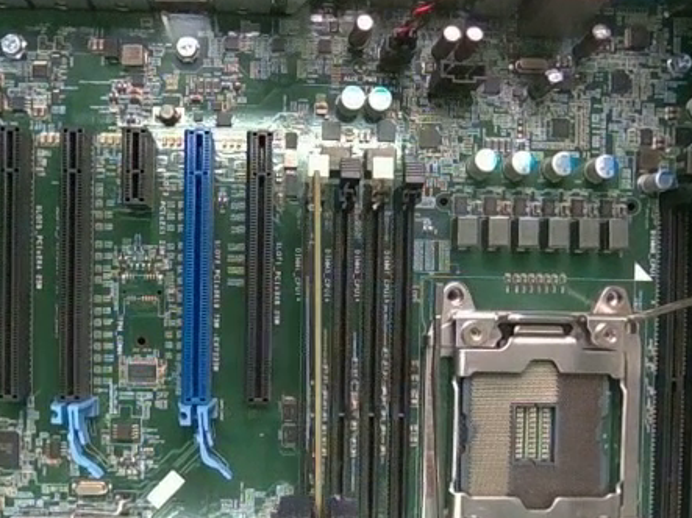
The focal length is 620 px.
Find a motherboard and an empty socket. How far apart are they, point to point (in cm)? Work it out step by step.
Motherboard: pixel (161, 325), depth ≈ 21.1 cm
Empty socket: pixel (538, 429), depth ≈ 21.3 cm
Difference across the image ≈ 13.5 cm
Depth difference = 21.3 − 21.1 = 0.2 cm
Straight-line distance = √(difference across the image² + depth difference²) = √(13.5² + 0.2²) = 13.5 cm
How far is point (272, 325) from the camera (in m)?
0.212
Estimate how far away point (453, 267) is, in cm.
21.3
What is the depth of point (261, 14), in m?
0.211
